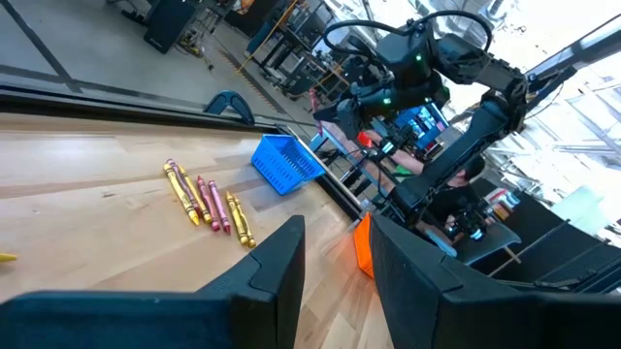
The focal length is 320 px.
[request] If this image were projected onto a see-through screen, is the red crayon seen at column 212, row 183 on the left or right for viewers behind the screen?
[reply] right
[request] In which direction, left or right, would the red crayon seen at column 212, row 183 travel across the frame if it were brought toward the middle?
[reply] right
